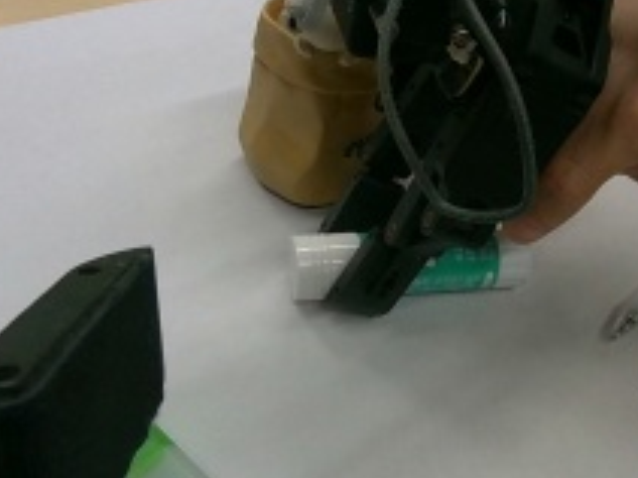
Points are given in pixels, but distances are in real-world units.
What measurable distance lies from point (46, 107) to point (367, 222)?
18.9 centimetres

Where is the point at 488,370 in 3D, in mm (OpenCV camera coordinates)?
(64, 50, 245)

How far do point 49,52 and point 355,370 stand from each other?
27.6cm

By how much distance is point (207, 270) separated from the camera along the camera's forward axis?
0.27 metres

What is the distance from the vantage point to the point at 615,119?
0.654ft

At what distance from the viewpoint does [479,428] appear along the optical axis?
22.6 centimetres

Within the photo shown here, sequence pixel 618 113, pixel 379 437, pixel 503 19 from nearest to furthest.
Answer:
pixel 503 19, pixel 618 113, pixel 379 437

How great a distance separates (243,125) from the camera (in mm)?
307

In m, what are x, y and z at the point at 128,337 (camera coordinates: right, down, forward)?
(-0.025, 0.013, 0.088)

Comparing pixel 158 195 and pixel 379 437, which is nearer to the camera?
pixel 379 437

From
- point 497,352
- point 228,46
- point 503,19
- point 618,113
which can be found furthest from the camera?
point 228,46

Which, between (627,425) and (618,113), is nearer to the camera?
(618,113)

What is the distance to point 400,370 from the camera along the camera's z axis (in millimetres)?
242

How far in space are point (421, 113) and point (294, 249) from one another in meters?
0.07

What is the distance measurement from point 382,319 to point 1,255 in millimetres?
153

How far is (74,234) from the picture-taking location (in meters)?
0.28

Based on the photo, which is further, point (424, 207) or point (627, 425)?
point (627, 425)

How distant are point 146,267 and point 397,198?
0.18 m

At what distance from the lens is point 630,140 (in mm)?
198

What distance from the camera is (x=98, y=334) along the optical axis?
8.0 cm

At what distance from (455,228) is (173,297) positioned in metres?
0.12

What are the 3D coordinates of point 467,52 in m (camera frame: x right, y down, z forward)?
(0.046, -0.058, 0.201)

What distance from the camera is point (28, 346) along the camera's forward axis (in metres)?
0.07
